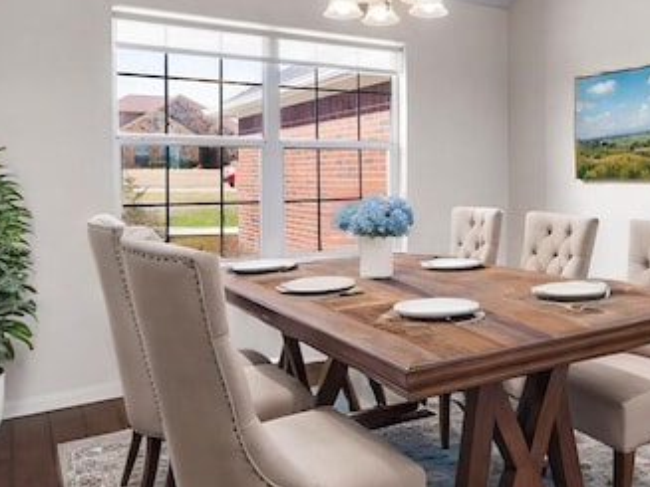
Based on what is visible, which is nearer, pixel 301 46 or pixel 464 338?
pixel 464 338

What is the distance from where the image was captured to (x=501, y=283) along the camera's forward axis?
8.33 feet

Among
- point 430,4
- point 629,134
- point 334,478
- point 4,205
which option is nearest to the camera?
point 334,478

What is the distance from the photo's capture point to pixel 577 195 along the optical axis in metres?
4.52

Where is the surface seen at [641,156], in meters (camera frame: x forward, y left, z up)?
(4.01, -1.99, 0.55)

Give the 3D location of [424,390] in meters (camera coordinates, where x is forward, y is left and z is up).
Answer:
(1.53, -0.23, -0.32)

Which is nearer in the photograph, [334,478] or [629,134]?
[334,478]

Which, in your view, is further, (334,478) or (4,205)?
(4,205)

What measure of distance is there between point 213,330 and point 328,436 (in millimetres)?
602

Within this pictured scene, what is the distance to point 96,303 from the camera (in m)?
3.80

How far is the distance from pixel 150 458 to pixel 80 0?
242 centimetres

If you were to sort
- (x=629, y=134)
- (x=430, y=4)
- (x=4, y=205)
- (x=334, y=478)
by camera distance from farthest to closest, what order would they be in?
(x=629, y=134), (x=4, y=205), (x=430, y=4), (x=334, y=478)

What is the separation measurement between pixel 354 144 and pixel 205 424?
3297 mm

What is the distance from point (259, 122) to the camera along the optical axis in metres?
4.30

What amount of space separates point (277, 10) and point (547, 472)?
118 inches

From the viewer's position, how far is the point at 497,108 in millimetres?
5055

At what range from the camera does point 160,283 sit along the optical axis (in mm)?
1500

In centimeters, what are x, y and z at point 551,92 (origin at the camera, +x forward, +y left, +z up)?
(466, -166, 110)

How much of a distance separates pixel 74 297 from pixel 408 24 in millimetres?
2756

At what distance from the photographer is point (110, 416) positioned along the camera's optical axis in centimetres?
364

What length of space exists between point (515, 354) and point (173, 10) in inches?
119

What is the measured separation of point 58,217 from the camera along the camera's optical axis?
3669 millimetres

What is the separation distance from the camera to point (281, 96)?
4.34 m
